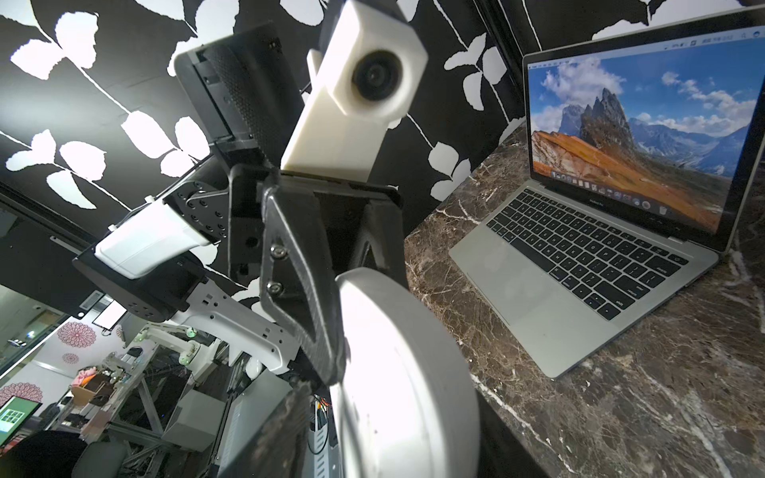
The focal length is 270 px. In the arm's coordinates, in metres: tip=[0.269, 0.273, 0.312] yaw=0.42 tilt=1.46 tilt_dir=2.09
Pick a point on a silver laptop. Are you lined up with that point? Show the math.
Silver laptop: at (646, 105)
Spot straight below the gripper: (380, 398)
Gap right in the image ≈ 0.252 m
Gap up in the image ≈ 0.276 m
Image right, in the arm's axes = (cos(yaw), sin(yaw)) = (cos(0.42), sin(0.42)) = (0.913, 0.408)
Image up, in the arm's axes = (-sin(yaw), cos(yaw)) = (-0.408, 0.913)
Move = gap right × image right + gap up × image up = 0.252 × (0.913, 0.408) + 0.276 × (-0.408, 0.913) = (0.117, 0.355) m
New position = tip + move = (0.269, 0.273) + (0.117, 0.355) = (0.386, 0.628) m
Distance to move = √(0.117² + 0.355²) = 0.374 m
Lined up (within 0.02 m)? 0.374 ≥ 0.02, so no
